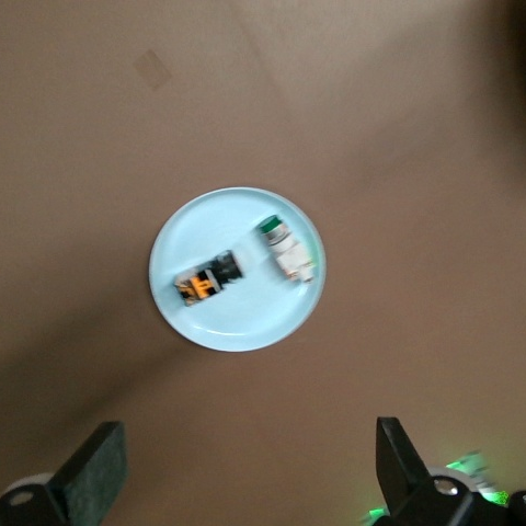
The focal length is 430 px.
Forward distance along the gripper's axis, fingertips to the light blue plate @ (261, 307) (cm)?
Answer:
32.3 cm
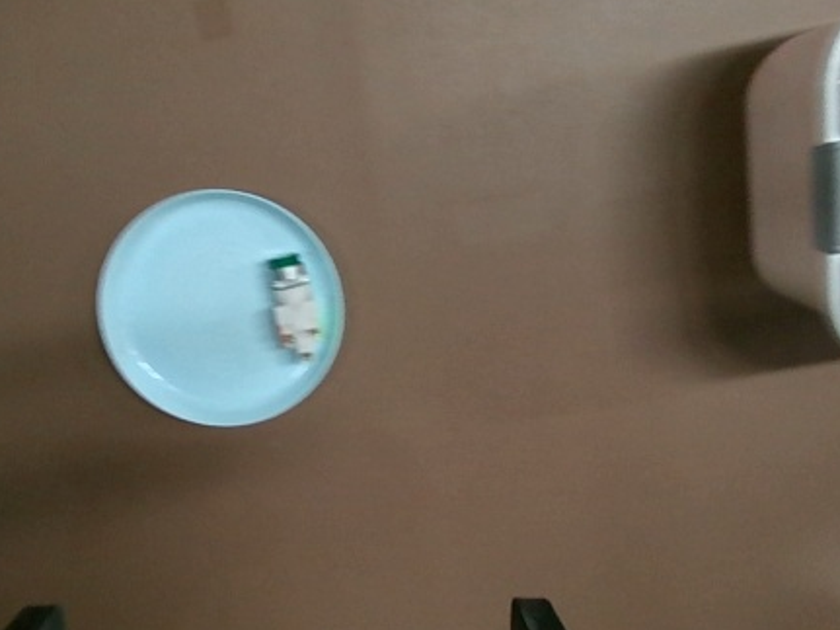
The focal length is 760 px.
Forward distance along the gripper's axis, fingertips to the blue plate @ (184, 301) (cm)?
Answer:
43.0 cm
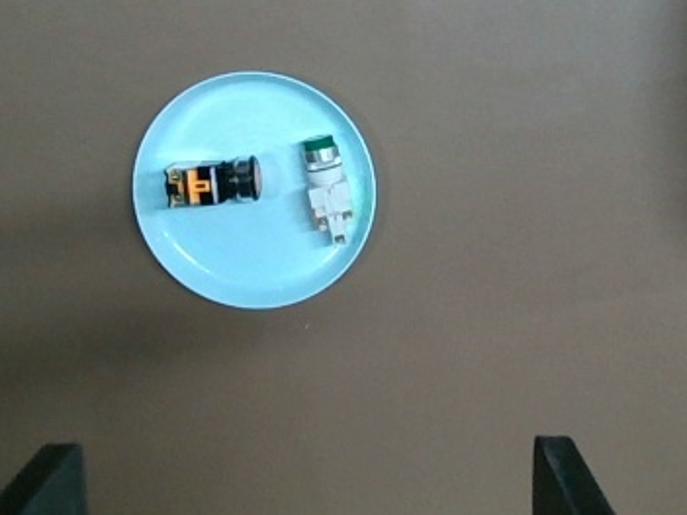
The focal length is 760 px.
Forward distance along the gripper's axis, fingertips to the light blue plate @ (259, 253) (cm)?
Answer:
43.4 cm
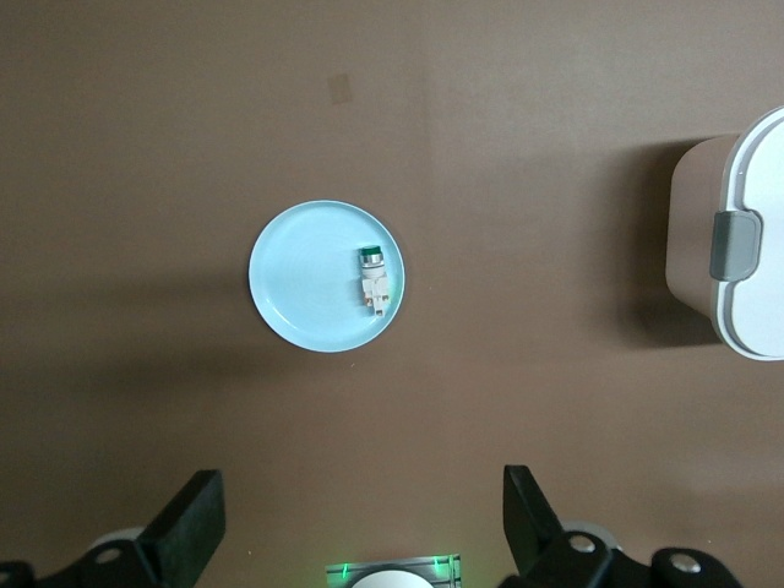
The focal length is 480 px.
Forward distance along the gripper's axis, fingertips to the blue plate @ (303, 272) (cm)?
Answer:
41.9 cm
